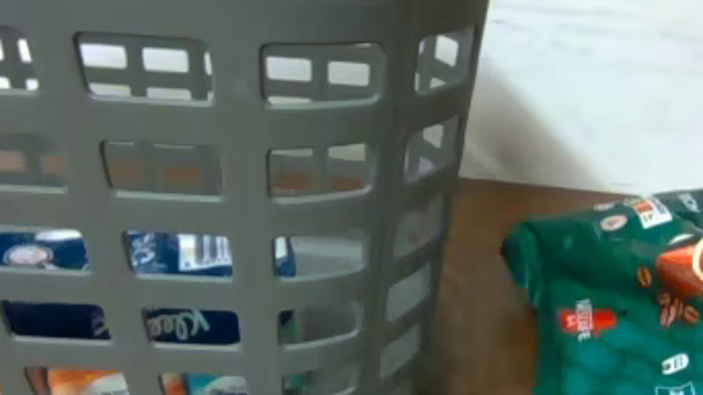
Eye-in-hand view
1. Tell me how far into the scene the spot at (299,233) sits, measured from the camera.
Around 6.6 in.
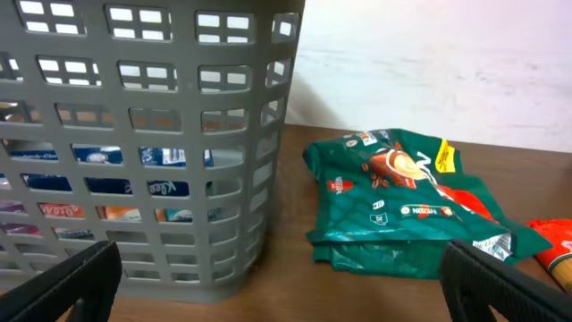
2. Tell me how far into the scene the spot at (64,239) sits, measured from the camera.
Around 8.1 in.
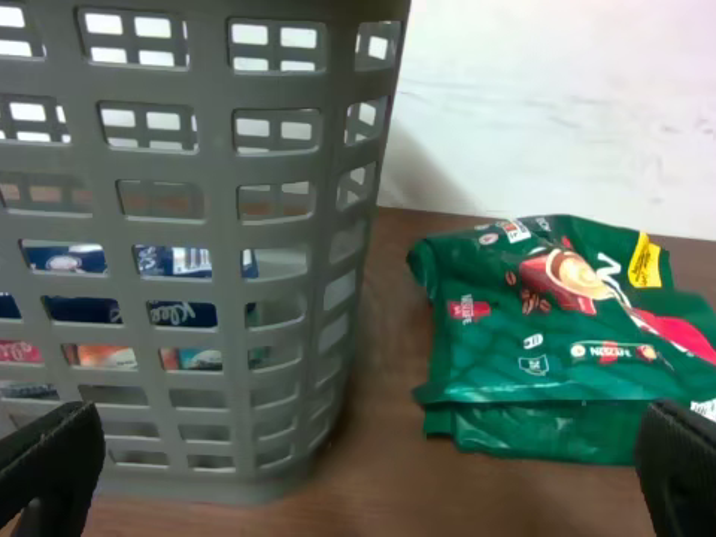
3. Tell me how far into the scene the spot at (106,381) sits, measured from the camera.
Around 7.9 in.
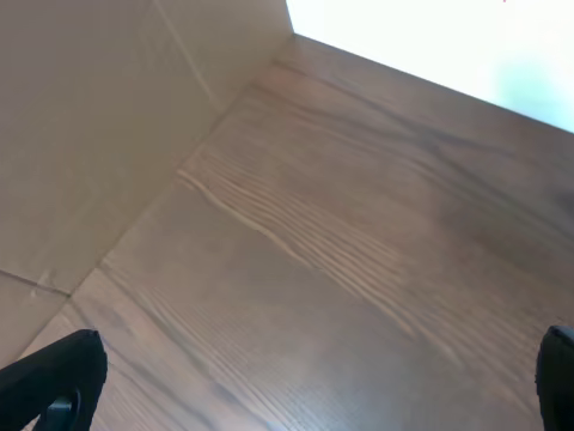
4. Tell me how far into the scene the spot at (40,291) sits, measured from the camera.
Around 22.0 in.
